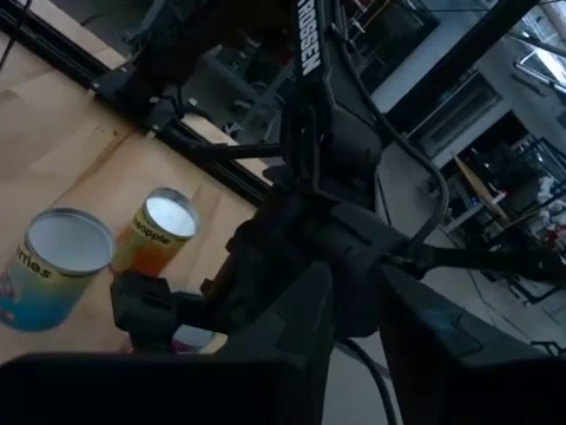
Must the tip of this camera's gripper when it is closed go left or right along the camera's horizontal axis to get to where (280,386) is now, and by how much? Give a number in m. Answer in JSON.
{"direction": "left", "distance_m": 0.022}

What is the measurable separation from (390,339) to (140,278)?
9.70 inches

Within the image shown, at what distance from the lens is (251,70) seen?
2.791 metres

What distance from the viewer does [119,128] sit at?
0.655m

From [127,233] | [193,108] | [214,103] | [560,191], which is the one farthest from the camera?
[560,191]

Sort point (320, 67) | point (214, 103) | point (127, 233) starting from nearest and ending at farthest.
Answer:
1. point (320, 67)
2. point (127, 233)
3. point (214, 103)

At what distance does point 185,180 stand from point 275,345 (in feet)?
2.125

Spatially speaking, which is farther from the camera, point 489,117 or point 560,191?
point 489,117

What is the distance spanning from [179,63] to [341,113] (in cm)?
40.9

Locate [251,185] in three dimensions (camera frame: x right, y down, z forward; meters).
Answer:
(-0.060, -0.052, 0.769)

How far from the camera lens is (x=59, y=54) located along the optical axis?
0.656 metres

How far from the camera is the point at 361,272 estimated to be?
232 mm

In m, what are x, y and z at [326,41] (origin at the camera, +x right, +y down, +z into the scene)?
(0.036, -0.141, 0.313)

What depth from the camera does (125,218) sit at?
0.533 m

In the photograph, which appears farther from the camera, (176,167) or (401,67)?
(401,67)

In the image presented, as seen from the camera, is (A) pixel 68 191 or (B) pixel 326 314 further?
(A) pixel 68 191

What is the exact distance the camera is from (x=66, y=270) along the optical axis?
325 mm

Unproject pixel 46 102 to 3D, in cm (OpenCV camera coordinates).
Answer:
(-33.6, -15.7, 58.2)

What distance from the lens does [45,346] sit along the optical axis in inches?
14.62

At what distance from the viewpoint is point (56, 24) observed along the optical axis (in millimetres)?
730

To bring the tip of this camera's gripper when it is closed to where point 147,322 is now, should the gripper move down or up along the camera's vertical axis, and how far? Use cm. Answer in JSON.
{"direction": "down", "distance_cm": 5.4}

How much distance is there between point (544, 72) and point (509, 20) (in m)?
4.893

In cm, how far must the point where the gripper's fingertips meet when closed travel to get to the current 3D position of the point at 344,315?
13.9

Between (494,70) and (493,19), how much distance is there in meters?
4.857

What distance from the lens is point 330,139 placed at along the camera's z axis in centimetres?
27.1

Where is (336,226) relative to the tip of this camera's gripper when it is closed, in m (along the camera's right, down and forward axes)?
(0.015, -0.011, 0.147)

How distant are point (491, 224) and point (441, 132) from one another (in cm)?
145.3
